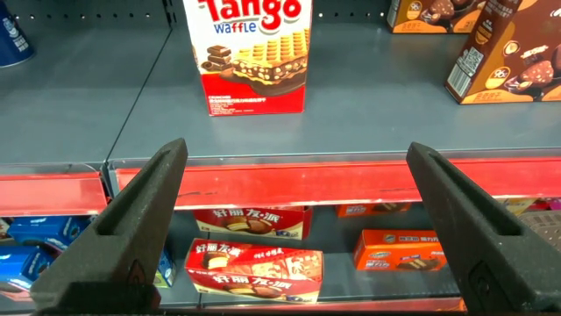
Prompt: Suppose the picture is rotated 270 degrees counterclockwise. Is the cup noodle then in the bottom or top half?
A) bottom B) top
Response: A) bottom

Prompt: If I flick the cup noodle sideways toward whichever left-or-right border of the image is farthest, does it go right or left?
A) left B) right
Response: A) left

